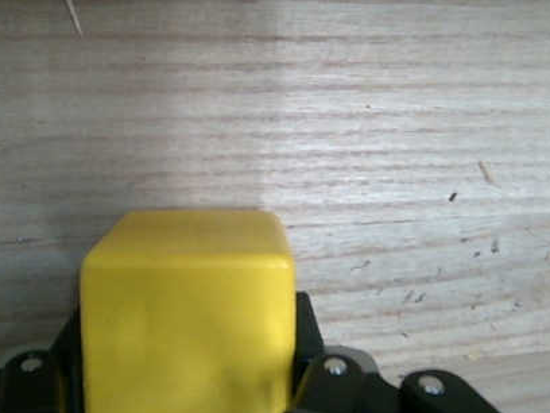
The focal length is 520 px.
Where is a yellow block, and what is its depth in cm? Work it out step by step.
Location: (188, 290)
Edges: (82, 331), (294, 331)
Size in the image = 294 - 82 = 212 px
Real size ≈ 4.9 cm
Depth = focal length · real size / size in the image = 520 · 4.9 / 212 = 12.0 cm
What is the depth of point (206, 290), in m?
0.120
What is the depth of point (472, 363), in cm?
19.0
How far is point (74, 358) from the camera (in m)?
0.122
